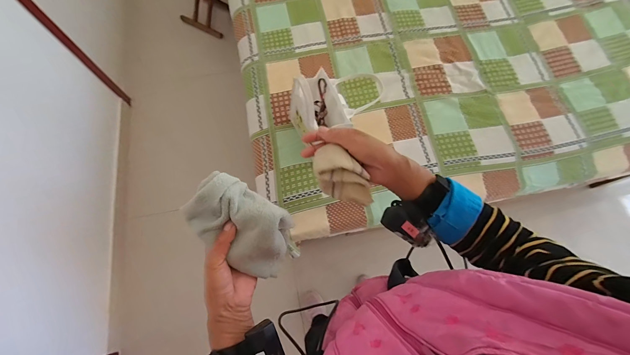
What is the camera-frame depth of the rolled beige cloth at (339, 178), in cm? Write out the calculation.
Opposite edges: (315, 151), (369, 204)
True size across the view ~ 10.6 cm
Size in pixels = sqrt((369 - 315)**2 + (204 - 151)**2) = 76 px
Focal length ~ 290 px
Distance from the camera = focal length * true size / size in pixels = 290 * 10.6 / 76 = 40.4 cm
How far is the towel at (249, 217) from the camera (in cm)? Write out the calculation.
Opposite edges: (199, 183), (298, 255)
True size across the view ~ 15.9 cm
Size in pixels = sqrt((298 - 199)**2 + (255 - 183)**2) = 122 px
Distance from the camera = focal length * true size / size in pixels = 290 * 15.9 / 122 = 37.8 cm
